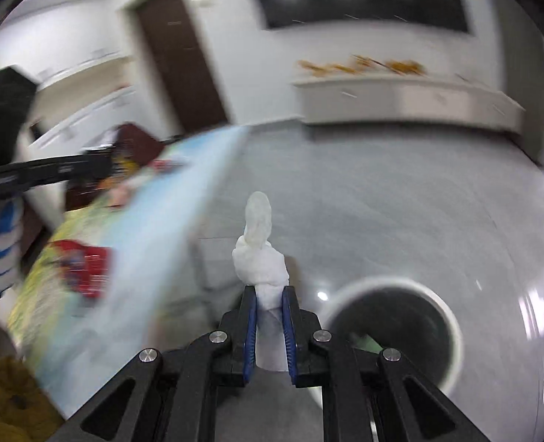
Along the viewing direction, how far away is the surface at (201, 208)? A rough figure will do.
26cm, roughly.
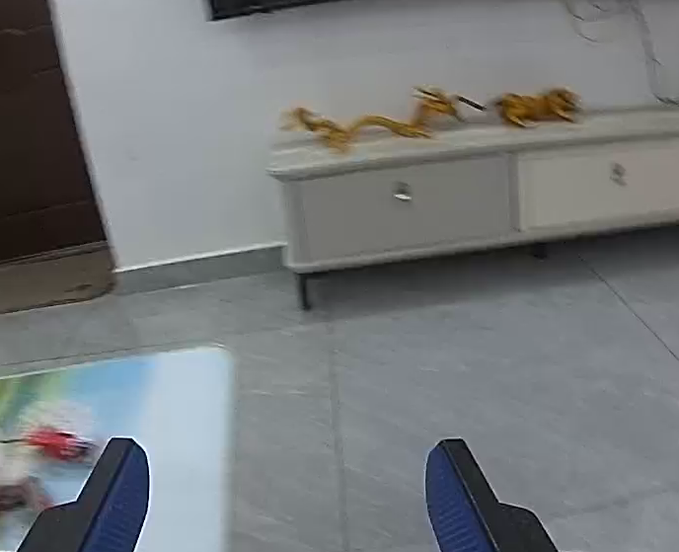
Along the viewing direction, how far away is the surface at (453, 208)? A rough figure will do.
162cm, roughly.
